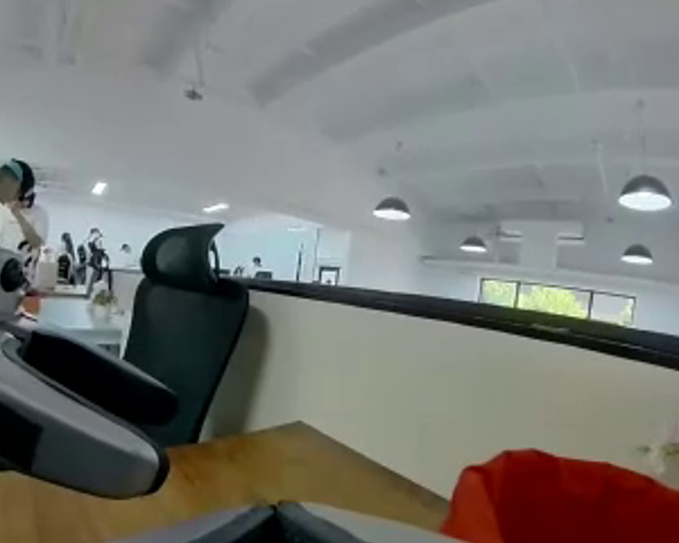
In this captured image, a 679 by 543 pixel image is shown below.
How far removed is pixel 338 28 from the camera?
332.0cm

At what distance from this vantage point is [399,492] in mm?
441

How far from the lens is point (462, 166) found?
17.259 feet

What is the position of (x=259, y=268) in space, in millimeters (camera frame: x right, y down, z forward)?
(-1324, -76, 5602)

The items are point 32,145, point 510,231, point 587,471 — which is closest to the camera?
point 587,471

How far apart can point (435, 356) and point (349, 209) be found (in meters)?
5.48

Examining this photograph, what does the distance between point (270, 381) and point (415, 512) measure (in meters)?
0.46

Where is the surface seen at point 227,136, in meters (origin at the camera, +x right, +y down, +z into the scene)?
(-1.492, -1.914, 4.554)

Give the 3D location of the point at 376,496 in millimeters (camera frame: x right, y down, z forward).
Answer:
(63, 313, 420)

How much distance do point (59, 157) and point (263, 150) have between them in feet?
8.98

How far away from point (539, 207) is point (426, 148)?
2.21 metres

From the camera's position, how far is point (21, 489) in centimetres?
25.3

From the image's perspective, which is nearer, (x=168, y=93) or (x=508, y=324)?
(x=508, y=324)

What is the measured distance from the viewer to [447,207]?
6243 mm

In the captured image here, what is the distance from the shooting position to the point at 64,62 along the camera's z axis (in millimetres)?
3031

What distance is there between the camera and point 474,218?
6282mm

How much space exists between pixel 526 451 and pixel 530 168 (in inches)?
219.69

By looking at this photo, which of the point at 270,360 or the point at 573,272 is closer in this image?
the point at 270,360

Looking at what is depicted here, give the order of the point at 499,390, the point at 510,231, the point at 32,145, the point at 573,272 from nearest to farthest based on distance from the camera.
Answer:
1. the point at 499,390
2. the point at 32,145
3. the point at 573,272
4. the point at 510,231

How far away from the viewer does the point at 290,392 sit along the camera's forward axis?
70.2 cm

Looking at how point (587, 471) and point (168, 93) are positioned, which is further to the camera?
point (168, 93)

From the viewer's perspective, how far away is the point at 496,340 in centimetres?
44.4

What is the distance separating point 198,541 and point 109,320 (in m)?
1.69
